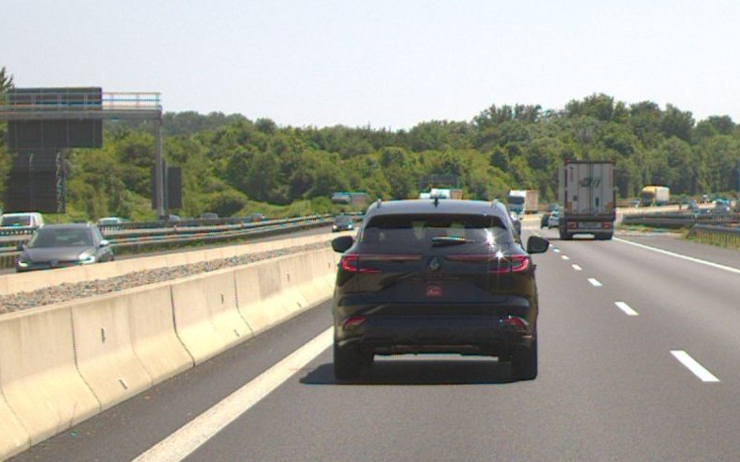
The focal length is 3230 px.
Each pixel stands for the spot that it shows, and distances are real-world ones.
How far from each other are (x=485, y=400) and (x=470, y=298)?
1.89 meters

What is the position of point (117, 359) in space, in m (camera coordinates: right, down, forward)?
(-1.92, 0.97, 24.70)

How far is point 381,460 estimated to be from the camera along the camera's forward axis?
62.9 ft

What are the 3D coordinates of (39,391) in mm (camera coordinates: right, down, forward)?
(-2102, 1015, 20710)

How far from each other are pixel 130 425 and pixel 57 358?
780 millimetres

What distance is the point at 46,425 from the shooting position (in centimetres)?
2029

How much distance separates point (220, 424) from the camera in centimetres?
2230

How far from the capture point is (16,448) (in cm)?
1904

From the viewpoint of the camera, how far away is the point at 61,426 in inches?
815

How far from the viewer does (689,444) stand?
2046 centimetres

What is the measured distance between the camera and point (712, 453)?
19.5 metres

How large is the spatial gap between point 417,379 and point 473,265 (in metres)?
1.57

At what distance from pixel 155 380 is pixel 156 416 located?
2.54m

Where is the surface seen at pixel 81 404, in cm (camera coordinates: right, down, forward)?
(-195, 116, 2197)

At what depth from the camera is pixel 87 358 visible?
912 inches

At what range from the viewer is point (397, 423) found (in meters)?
22.5
